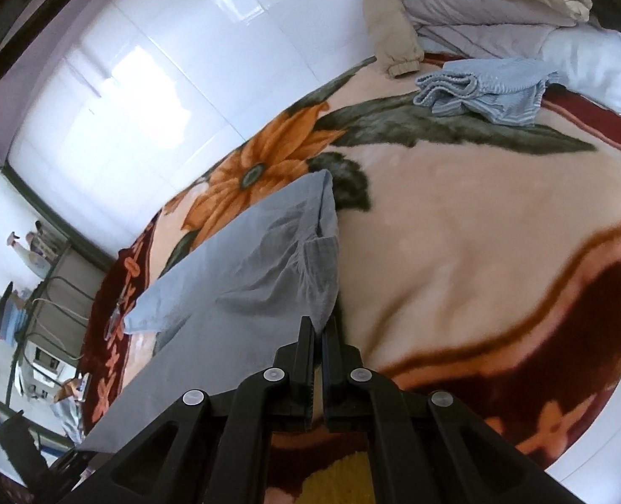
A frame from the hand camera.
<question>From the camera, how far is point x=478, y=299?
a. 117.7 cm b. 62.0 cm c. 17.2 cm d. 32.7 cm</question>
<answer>c</answer>
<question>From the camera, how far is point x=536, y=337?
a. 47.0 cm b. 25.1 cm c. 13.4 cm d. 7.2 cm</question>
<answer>c</answer>
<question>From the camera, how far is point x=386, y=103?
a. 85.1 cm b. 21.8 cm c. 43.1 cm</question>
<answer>c</answer>
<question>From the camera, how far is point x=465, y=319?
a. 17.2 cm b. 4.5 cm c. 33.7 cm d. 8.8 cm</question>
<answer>a</answer>
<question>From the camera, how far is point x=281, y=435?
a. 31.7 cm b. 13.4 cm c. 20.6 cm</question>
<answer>c</answer>
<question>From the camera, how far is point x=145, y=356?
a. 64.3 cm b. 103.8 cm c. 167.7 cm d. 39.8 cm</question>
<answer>d</answer>
